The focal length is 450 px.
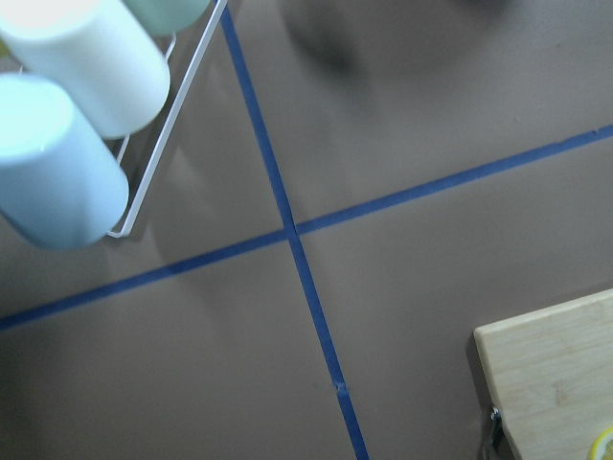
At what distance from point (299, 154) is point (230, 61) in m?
0.098

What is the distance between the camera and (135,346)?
1.228 feet

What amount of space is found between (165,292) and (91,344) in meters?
0.076

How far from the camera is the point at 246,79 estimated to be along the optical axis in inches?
14.86

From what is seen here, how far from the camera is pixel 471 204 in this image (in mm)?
373

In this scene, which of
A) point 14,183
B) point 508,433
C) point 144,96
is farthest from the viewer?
point 508,433

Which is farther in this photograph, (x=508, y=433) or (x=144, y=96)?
(x=508, y=433)

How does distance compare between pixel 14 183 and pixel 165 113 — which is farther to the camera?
pixel 165 113

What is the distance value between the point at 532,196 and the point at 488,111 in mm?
80

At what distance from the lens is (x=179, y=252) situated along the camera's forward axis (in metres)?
0.376

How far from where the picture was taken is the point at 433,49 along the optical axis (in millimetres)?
376

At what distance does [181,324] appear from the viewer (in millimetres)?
374

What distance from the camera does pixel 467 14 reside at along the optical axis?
1.233 ft

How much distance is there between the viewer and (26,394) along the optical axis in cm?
37.5

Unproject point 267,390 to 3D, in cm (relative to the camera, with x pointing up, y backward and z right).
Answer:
(-13.2, -37.2, -3.3)

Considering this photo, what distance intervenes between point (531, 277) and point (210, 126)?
11.70 inches

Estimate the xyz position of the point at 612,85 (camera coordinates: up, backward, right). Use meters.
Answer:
(0.124, -0.373, 0.258)

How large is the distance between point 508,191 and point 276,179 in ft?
0.638

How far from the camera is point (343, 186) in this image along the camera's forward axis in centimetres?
37.5

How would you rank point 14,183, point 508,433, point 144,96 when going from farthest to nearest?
1. point 508,433
2. point 144,96
3. point 14,183

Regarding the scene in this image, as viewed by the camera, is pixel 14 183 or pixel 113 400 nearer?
pixel 14 183

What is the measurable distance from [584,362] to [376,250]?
186mm

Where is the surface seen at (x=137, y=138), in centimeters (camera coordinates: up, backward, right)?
(7.9, -37.6, -14.3)
